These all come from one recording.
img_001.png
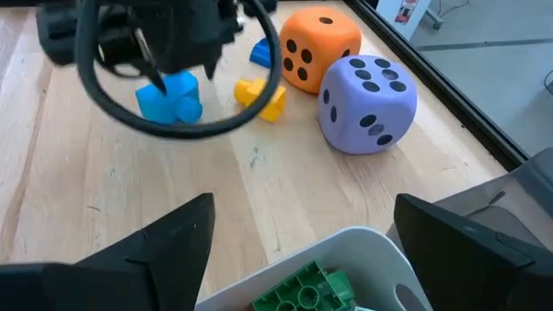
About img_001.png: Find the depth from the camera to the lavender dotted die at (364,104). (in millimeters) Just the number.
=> 271
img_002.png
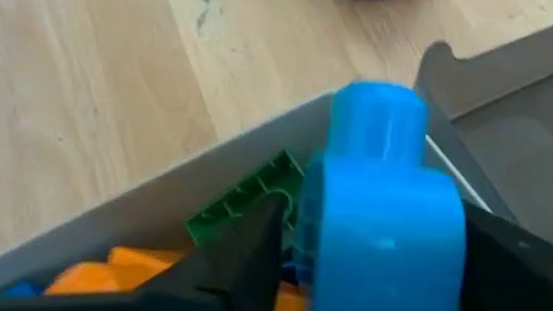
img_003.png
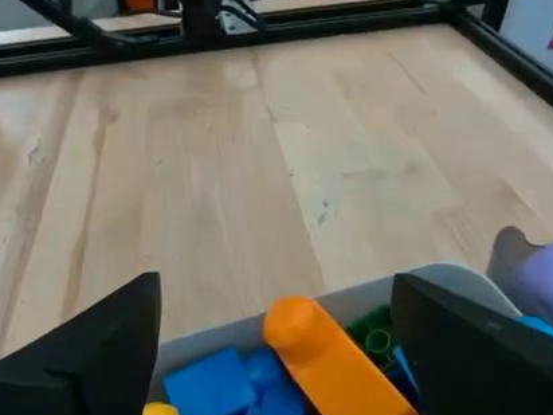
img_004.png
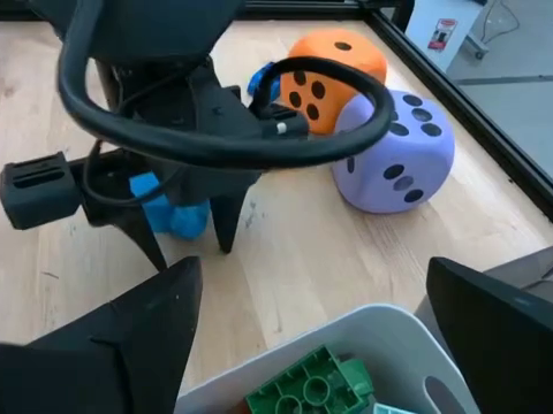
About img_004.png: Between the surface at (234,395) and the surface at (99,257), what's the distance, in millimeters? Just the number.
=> 150
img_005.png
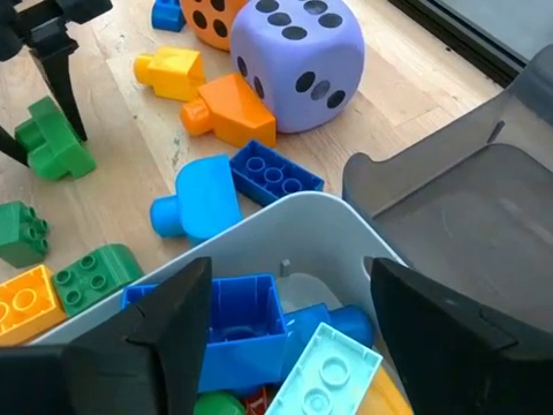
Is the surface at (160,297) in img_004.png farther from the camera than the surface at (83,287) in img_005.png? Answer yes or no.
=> No
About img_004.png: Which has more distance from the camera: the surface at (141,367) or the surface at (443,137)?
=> surface at (443,137)
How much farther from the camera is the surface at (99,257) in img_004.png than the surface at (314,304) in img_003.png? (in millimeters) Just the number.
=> 65
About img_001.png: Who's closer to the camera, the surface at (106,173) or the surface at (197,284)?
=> surface at (197,284)
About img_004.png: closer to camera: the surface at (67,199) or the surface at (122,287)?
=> surface at (67,199)
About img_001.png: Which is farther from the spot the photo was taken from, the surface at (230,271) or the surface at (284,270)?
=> surface at (230,271)
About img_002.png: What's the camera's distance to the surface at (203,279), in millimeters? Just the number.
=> 66
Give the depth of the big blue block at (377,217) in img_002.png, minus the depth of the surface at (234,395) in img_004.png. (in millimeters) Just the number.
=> -93
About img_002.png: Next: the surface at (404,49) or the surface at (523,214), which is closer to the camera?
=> surface at (523,214)
